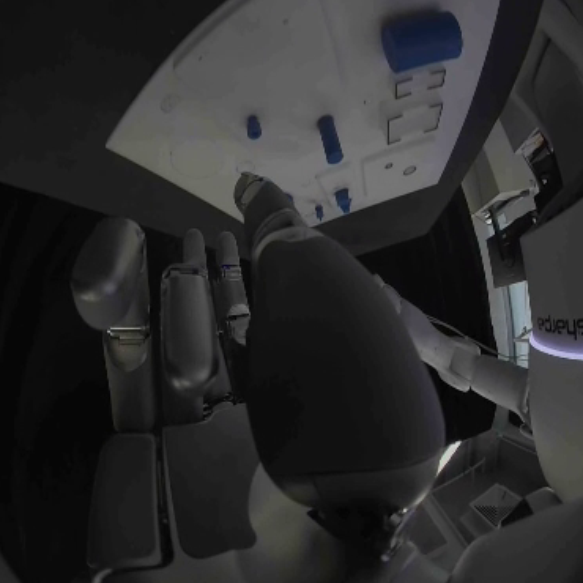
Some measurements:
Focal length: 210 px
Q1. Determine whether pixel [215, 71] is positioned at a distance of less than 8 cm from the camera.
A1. No.

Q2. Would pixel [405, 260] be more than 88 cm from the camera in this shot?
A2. Yes.

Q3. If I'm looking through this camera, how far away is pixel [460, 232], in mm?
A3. 1213 mm.

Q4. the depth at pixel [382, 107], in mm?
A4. 184 mm.

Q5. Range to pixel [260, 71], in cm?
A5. 12.3 cm.

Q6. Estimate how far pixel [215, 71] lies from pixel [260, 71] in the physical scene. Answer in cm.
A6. 3.4 cm.

